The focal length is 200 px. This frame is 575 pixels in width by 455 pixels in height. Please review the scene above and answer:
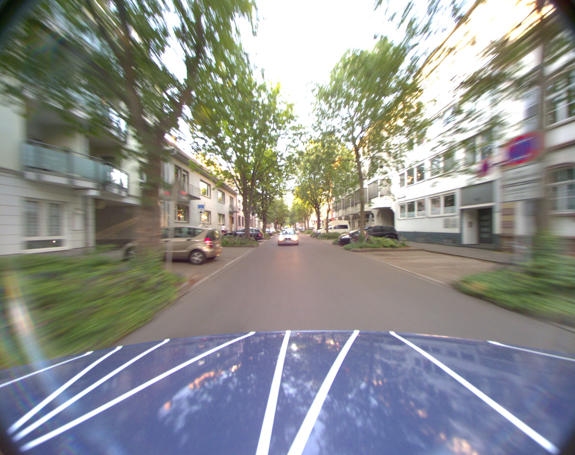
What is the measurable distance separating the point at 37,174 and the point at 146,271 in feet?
23.2

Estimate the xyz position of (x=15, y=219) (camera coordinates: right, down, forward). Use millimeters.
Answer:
(-9199, -343, 6808)

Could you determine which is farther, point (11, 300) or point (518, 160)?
point (518, 160)

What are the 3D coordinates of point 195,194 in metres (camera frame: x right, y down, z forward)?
(-9.31, -3.52, 20.21)

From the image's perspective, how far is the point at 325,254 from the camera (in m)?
11.9

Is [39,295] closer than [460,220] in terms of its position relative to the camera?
Yes

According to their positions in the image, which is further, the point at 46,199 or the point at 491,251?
the point at 491,251

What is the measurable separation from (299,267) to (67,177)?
969 centimetres

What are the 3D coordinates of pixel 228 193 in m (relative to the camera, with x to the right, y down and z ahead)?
(-9.39, -5.73, 31.61)

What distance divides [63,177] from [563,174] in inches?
833

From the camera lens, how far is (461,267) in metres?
8.17

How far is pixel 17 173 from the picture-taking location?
6.85m

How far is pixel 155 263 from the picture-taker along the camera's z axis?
14.5 feet

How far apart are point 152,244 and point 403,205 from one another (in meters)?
20.6

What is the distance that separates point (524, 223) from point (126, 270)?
7876mm

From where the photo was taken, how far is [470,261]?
9.21m

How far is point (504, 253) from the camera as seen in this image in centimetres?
984

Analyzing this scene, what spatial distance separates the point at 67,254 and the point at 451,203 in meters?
23.0

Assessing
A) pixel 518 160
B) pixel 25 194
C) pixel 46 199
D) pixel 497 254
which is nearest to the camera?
pixel 518 160

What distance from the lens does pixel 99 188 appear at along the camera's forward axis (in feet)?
30.1

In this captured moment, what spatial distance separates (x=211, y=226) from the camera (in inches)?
963

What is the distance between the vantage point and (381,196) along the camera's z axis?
21.0m

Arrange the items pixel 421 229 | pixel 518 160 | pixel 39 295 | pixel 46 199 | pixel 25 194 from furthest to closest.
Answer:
pixel 421 229 → pixel 46 199 → pixel 25 194 → pixel 518 160 → pixel 39 295
